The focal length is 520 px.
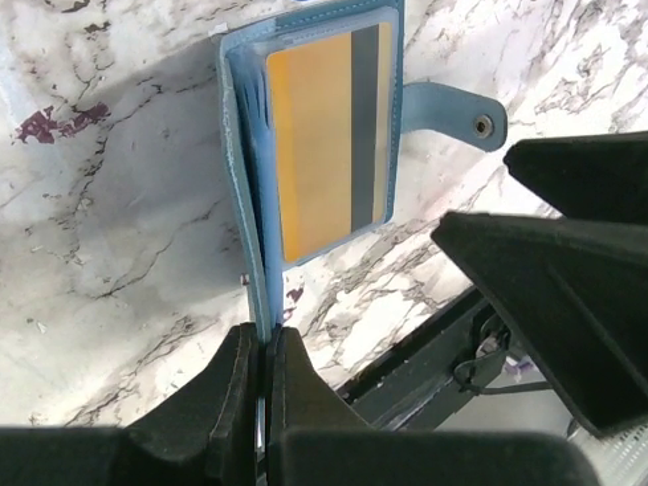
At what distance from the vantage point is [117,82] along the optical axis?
14.8 centimetres

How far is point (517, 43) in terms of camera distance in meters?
0.272

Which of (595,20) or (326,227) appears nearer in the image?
(326,227)

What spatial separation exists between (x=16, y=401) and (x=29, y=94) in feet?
0.344

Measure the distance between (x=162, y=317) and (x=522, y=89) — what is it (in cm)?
22.8

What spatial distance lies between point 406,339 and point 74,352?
0.227m

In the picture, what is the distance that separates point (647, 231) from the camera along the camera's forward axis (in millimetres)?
142

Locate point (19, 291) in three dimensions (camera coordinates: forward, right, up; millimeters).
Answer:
(154, -95, -15)

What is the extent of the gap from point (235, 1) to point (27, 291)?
111 millimetres

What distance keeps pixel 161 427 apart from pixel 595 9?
0.334 metres

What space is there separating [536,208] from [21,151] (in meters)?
0.337

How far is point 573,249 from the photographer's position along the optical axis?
0.485 ft

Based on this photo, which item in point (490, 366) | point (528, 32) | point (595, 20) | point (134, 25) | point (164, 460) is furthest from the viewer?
point (490, 366)

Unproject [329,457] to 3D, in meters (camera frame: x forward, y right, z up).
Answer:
(0.032, 0.000, -0.013)

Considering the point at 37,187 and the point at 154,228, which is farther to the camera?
the point at 154,228

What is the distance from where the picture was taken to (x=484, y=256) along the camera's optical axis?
0.167 metres

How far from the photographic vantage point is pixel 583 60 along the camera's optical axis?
1.074 feet

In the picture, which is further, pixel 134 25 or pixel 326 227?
pixel 326 227

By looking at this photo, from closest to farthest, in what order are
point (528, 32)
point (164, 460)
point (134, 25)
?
point (164, 460) < point (134, 25) < point (528, 32)

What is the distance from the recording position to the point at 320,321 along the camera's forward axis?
10.54 inches

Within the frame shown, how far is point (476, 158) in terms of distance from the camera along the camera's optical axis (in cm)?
29.6

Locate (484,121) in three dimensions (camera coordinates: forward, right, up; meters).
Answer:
(0.206, 0.061, 0.047)

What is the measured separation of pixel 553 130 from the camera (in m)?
0.343
